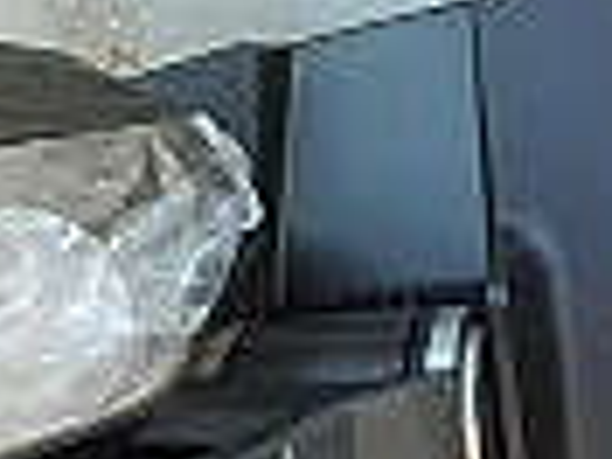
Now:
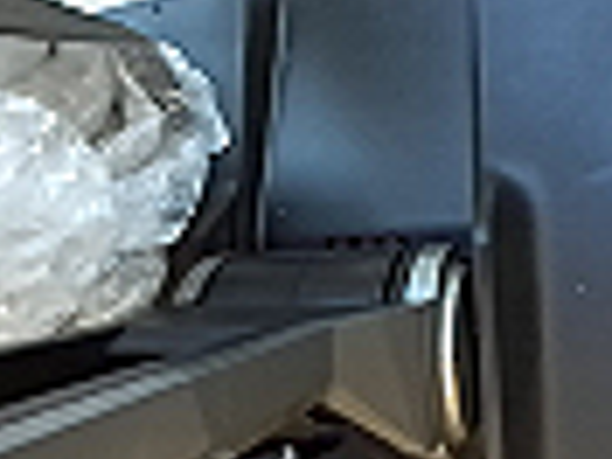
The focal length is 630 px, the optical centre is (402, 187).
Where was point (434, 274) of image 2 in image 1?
[454, 337]
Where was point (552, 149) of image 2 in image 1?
[566, 209]
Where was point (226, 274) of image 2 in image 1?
[246, 345]
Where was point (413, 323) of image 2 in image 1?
[434, 394]
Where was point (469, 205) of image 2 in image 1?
[483, 260]
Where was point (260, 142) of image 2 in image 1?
[275, 199]
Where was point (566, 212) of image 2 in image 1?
[584, 272]
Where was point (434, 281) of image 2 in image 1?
[454, 345]
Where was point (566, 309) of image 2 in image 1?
[589, 371]
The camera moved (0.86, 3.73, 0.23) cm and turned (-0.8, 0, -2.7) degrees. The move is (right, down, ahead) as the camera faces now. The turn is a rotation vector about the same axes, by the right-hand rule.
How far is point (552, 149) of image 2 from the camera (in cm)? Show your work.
Match in image 1: (566, 209)
Lens distortion: small
With the camera's turn undone = (566, 209) rotated by (0.8, 0, 2.7) degrees = (565, 208)
Parallax in y = 208 − 149 = 59 px
Pixels from centre = 208 − 187 = 21 px
Depth = (focal length × move down − pixels from centre × move ahead) / parallax = (630 × 3.73 − 21 × 0.23) / 59 = (2349.9 − 4.83) / 59 = 2345.07 / 59 = 39.7 cm
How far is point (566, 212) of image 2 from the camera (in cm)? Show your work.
Match in image 1: (584, 272)
Lens distortion: small
With the camera's turn undone = (584, 272) rotated by (0.8, 0, 2.7) degrees = (580, 272)
Parallax in y = 272 − 212 = 60 px
Pixels from centre = 272 − 187 = 85 px
Depth = (focal length × move down − pixels from centre × move ahead) / parallax = (630 × 3.73 − 85 × 0.23) / 60 = (2349.9 − 19.55) / 60 = 2330.35 / 60 = 38.8 cm
